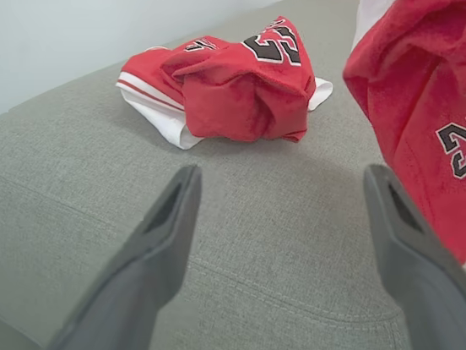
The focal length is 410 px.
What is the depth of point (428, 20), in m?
0.230
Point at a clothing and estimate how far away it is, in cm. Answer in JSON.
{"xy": [216, 88], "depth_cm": 36.6}
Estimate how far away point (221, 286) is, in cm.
33.2
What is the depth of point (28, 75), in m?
0.625
